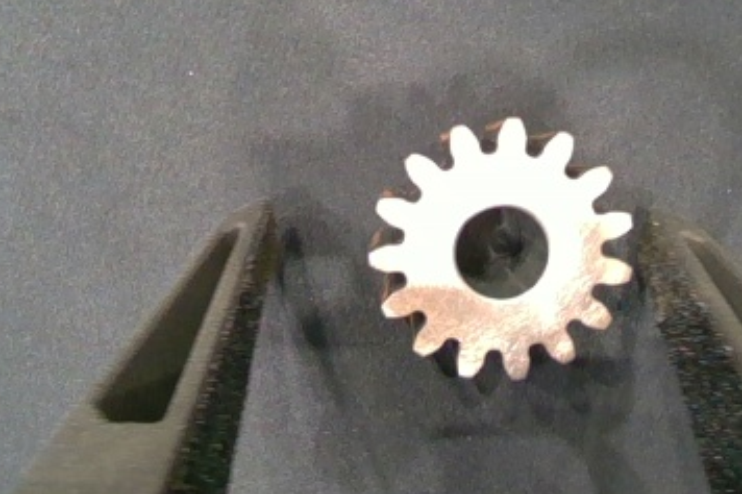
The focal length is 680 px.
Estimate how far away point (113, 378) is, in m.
0.082
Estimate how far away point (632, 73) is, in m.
0.128
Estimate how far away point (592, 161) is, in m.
0.131
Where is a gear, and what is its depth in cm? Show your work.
Pixel: (509, 180)
Edge pixels: (376, 249), (601, 249)
Apparent span = 601 − 376 = 225 px
True span ≈ 3.8 cm
Depth = focal length × true span / apparent span = 680 × 3.8 / 225 = 11.5 cm
